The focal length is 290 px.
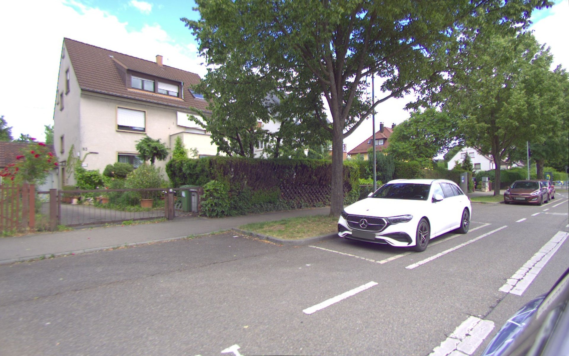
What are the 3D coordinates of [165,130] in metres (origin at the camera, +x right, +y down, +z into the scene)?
(-8.44, -3.12, 21.57)

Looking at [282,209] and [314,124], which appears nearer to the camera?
[314,124]

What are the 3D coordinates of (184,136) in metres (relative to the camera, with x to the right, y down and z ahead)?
(-6.68, -2.51, 20.45)

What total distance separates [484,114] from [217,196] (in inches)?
830

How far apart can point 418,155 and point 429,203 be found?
2203cm

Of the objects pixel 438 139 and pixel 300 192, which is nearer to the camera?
pixel 300 192

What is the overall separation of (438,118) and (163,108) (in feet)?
67.5

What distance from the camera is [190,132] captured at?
68.0ft

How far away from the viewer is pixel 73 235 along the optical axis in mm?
7229

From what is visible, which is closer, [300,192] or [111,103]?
[300,192]

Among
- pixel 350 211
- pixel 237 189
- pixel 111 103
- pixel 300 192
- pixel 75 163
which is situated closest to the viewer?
pixel 350 211

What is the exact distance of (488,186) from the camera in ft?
106

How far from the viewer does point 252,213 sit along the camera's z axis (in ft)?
36.7

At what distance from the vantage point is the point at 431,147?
21.9 metres

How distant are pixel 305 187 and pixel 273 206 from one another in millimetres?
2108

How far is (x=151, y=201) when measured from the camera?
1214 centimetres

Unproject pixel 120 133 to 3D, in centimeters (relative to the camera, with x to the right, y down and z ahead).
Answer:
(-1060, -264, 1943)

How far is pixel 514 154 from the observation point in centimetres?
3817

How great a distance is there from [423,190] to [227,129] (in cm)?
736

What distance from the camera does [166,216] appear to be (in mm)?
10035

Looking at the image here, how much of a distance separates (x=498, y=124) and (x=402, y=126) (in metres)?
8.16

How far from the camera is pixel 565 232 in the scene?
7983 millimetres

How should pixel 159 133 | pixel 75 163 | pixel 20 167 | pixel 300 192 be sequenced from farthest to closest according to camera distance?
pixel 159 133
pixel 75 163
pixel 300 192
pixel 20 167
